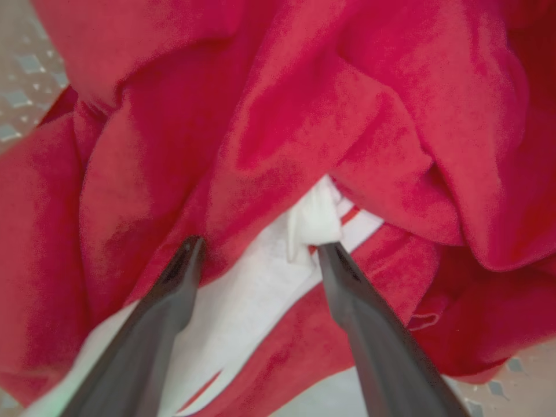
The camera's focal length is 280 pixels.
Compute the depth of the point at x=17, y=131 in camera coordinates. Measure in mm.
roughly 104 mm

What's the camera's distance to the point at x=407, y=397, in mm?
roughly 57 mm

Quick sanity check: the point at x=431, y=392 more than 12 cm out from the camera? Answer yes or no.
no

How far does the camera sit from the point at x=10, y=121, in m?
roughly 0.101 m

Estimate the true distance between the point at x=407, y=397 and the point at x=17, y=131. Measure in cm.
roughly 15.6 cm

